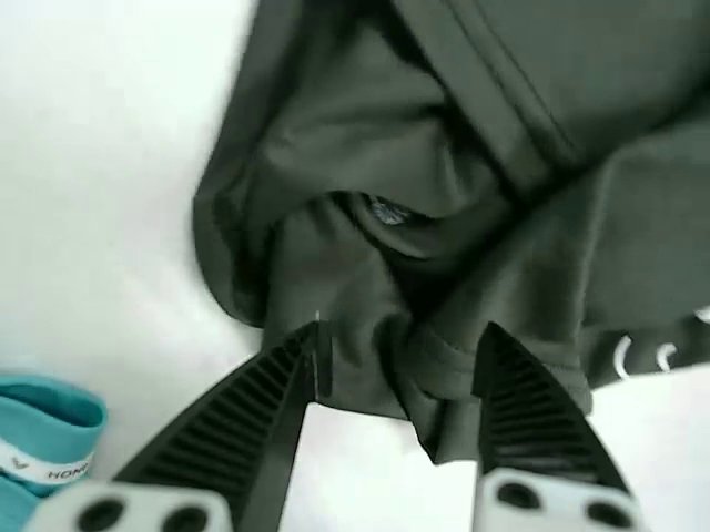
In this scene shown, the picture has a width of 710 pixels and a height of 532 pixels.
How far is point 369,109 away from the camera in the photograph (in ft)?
0.400

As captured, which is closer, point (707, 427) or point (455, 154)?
point (455, 154)

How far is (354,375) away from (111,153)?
98 millimetres

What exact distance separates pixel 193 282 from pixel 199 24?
78 millimetres

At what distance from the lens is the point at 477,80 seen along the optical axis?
0.119 metres

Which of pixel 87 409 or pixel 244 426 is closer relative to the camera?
pixel 244 426

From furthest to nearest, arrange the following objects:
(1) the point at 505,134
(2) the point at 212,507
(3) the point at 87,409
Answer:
(3) the point at 87,409
(1) the point at 505,134
(2) the point at 212,507

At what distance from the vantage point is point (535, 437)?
0.087m

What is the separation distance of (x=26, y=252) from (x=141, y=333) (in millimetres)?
44

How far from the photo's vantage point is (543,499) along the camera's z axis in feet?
0.236

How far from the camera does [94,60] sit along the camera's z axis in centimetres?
13.5

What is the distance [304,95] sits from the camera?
0.410ft

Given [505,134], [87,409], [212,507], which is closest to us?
[212,507]

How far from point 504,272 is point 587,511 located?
0.234 feet

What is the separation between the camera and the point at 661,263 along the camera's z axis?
0.438 ft

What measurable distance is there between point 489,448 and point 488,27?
0.090m

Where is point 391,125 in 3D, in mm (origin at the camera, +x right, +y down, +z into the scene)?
(12, -34, 127)

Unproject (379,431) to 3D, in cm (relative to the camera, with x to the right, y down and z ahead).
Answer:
(1.4, 6.6, 19.5)

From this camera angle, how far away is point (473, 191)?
5.42 inches

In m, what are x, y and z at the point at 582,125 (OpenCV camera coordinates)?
(0.059, -0.033, 0.126)

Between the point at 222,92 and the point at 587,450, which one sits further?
the point at 222,92

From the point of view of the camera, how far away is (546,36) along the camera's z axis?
0.387 ft

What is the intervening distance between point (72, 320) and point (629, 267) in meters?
0.173
